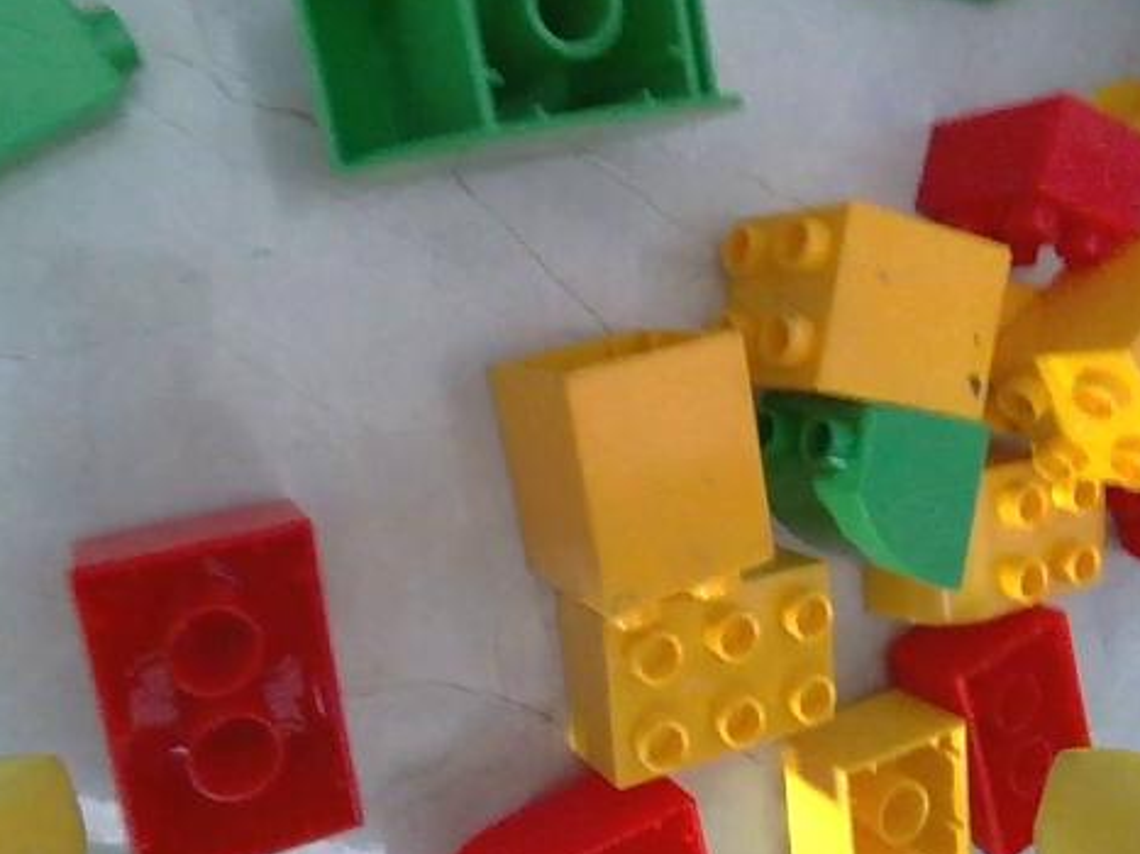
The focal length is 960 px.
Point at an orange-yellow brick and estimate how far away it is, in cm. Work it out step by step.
Pixel: (692, 681)
Edges: (569, 698), (830, 642)
Apparent size = √((830 - 569)² + (698 - 642)²) = 267 px
Physical size ≈ 5.0 cm
Depth = focal length · physical size / apparent size = 960 · 5.0 / 267 = 18.0 cm
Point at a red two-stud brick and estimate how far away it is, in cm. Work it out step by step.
Pixel: (203, 608)
Edges: (104, 720), (332, 670)
Apparent size = √((332 - 104)² + (720 - 670)²) = 233 px
Physical size ≈ 3.0 cm
Depth = focal length · physical size / apparent size = 960 · 3.0 / 233 = 12.4 cm
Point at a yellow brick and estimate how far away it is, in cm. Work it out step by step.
Pixel: (875, 779)
Edges: (793, 840), (968, 832)
Apparent size = √((968 - 793)² + (840 - 832)²) = 175 px
Physical size ≈ 3.6 cm
Depth = focal length · physical size / apparent size = 960 · 3.6 / 175 = 19.7 cm
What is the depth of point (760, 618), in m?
0.171
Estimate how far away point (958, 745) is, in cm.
19.2
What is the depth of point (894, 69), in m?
0.195
